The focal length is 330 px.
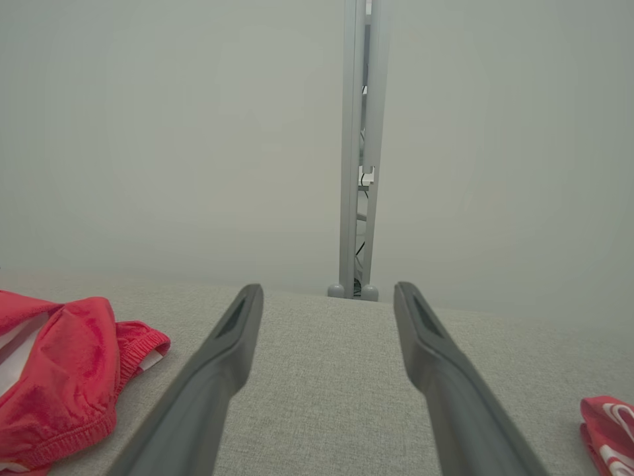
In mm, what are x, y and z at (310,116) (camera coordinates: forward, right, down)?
(622, -13, -224)

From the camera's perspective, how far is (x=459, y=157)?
1.959 feet

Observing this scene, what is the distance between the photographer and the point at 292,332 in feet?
1.103

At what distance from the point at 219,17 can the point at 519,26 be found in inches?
19.46

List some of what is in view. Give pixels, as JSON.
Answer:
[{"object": "garment", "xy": [26, 370]}]

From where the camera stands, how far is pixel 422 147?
60.7cm

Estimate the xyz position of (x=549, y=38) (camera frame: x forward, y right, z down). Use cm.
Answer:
(51.5, 36.4, -31.3)

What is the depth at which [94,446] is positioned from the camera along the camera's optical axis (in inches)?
8.12

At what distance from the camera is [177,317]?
1.204 feet

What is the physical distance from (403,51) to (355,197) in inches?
10.20

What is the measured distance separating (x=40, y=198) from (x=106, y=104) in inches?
11.99

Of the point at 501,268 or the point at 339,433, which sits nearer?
the point at 339,433

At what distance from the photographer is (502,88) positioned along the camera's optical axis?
55.0 cm

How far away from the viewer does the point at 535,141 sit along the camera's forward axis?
0.562 m

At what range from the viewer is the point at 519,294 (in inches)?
25.63

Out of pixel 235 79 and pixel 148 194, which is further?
pixel 148 194

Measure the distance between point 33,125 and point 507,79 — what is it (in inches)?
37.02

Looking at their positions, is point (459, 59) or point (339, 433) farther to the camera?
point (459, 59)
